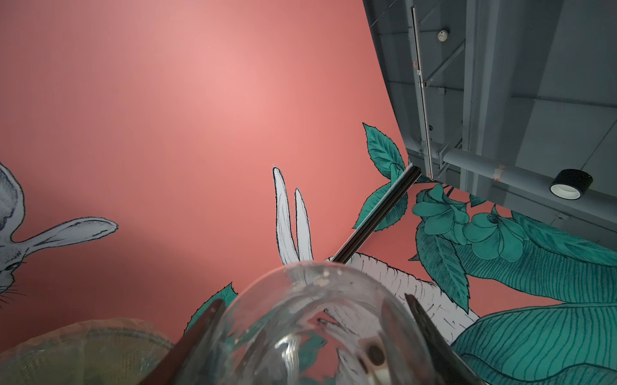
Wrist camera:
For the next grasp on the drawn rabbit at pixel (80, 230), shift left or shift right?
[A] right
[B] left
Answer:
[B] left
